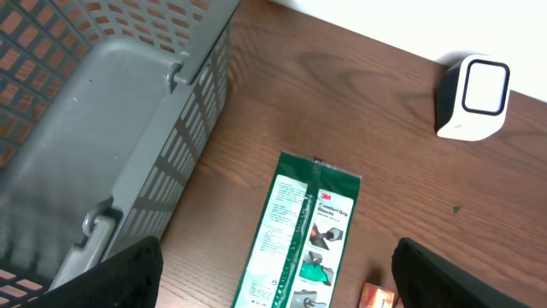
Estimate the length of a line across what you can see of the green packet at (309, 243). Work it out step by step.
True size ~ 13.5 cm
Opposite edges: (257, 229), (343, 252)
Size in the image = sqrt((343 - 257)**2 + (252 - 229)**2) = 89 px
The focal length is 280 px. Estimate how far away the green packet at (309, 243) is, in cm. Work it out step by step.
Distance from the camera = focal length * true size / size in the image = 280 * 13.5 / 89 = 42.5 cm
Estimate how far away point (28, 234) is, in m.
0.376
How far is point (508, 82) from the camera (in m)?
0.441
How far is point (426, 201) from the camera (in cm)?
46.2
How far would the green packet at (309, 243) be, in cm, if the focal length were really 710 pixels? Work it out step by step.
Distance from the camera = focal length * true size / size in the image = 710 * 13.5 / 89 = 107.7 cm
